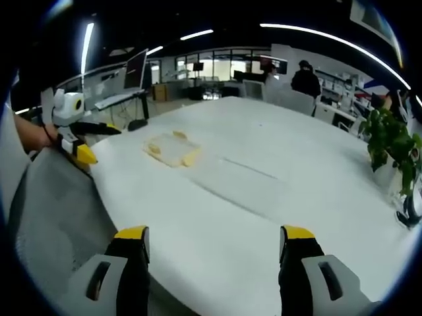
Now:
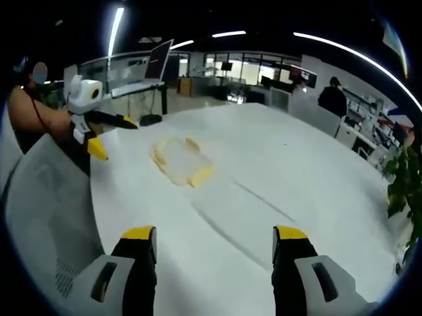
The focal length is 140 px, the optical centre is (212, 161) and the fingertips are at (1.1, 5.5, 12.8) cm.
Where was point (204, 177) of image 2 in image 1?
[195, 158]
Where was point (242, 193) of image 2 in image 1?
[230, 165]
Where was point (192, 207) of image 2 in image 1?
[189, 180]
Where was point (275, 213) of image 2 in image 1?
[264, 177]
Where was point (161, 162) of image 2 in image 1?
[155, 152]
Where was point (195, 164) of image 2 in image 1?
[185, 150]
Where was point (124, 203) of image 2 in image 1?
[128, 191]
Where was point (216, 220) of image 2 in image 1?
[213, 187]
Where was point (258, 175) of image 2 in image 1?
[242, 151]
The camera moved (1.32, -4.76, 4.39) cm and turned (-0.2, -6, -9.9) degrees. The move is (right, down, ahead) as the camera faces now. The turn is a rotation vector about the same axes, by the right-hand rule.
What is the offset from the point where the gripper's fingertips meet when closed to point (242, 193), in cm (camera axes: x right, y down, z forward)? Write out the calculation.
In image 1: (230, 165)
Lens distortion: too large to triangulate
Depth by eye ~ 27.0 cm
Right of the camera ~ 5.9 cm
Down from the camera ~ 6.5 cm
From the fingertips = (right, down, depth) - fingertips = (5.9, 6.5, 27.0) - (1.1, 5.5, 12.8) = (4.8, 1.0, 14.2) cm
Between the fingers? no
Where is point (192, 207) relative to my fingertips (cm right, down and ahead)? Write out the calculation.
In image 1: (189, 180)
Lens distortion: small
With the camera's turn undone = (189, 180) rotated by (0.2, 6, 9.9) degrees = (201, 176)
Disparity in y = 176 - 207 = -31 px
Pixels from centre = 176 - 161 = 15 px
Depth = (focal length * move down - pixels from centre * move ahead) / disparity = (140 * (-4.76) - 15 * 4.39) / (-31) = (-666.4 - 65.85) / (-31) = -732.25 / (-31) = 23.6 cm
Right of the camera ~ -3.6 cm
Down from the camera ~ 8.2 cm
From the fingertips = (right, down, depth) - fingertips = (-3.6, 8.2, 23.6) - (1.1, 5.5, 12.8) = (-4.7, 2.7, 10.8) cm
Between the fingers? no
